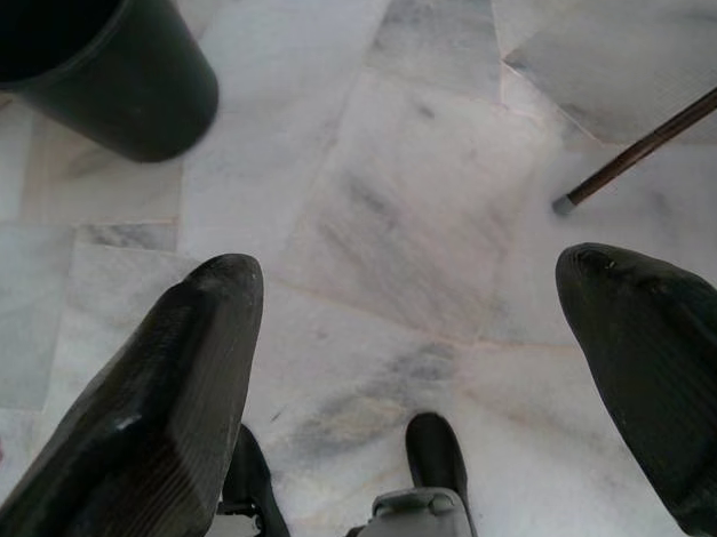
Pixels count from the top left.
1. Out of the surface at column 165, row 266 and the surface at column 438, row 441, which one is the farther away? Tell me briefly.
The surface at column 165, row 266 is the farther one.
2. Along the viewing direction, how far away is the surface at column 680, row 490 (millimetres)? A rough figure will do. Tell me briefly.
Maybe 67 mm.
3. how far is the surface at column 165, row 266 from the surface at column 388, row 206 in real life
(Unit: millimetres) A rough figure will do. Tell me briefly.
approx 379 mm
4. Let me know the depth of the surface at column 98, row 255. (Unit: millimetres) A rough figure will do. Tell me briefly.
Approximately 785 mm.
